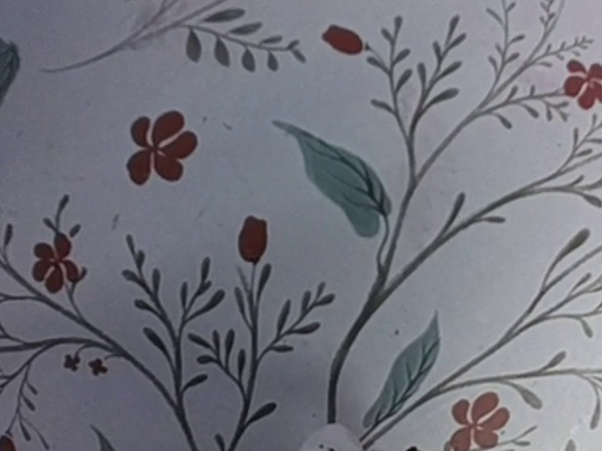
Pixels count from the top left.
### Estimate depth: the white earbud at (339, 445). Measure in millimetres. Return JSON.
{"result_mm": 112}

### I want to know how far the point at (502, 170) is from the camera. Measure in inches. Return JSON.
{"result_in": 4.5}

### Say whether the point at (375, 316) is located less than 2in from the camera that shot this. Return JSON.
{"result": false}

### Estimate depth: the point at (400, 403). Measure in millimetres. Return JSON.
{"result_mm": 113}

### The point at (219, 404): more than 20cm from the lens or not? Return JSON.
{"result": false}

